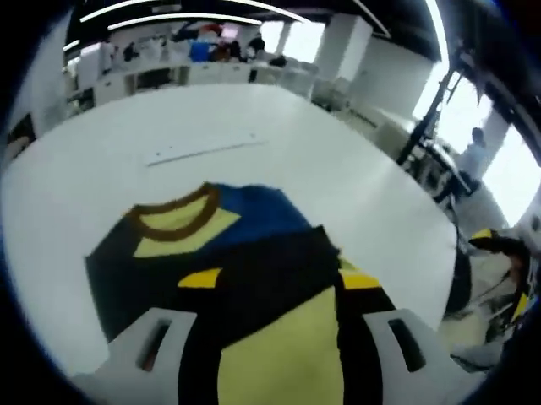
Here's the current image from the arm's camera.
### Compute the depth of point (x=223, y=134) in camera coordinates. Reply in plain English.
Seen from the camera, point (x=223, y=134) lies at a depth of 39.7 cm.

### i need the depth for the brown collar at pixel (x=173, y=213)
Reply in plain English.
The distance from the camera to the brown collar at pixel (x=173, y=213) comes out to 22.1 cm.

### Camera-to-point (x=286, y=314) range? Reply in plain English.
The camera sees point (x=286, y=314) at a depth of 17.2 cm.

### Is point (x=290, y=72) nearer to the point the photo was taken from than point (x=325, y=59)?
Yes

